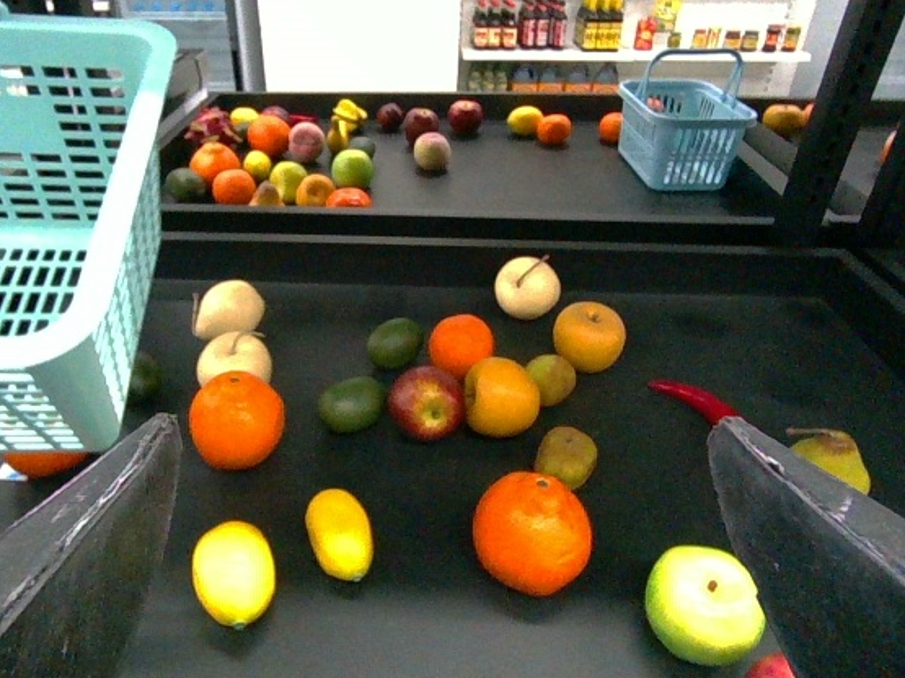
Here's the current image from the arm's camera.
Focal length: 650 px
Query: From the camera's view, can you rule out the red chili seen at (x=693, y=398) being to the right of the lemon?
Result: no
Query: Were the wrist camera rolled upside down about its lens axis, would the red chili seen at (x=693, y=398) show up to the right or left of the lemon?
Result: left
Query: A person stands in front of the camera, facing it. Which of their hands, left or right, is nearer to the small blue basket seen at (x=684, y=132)?
Result: left
Query: Towing the red chili seen at (x=693, y=398) and the lemon away from the lens together, is the red chili seen at (x=693, y=398) the trailing one?
Result: no
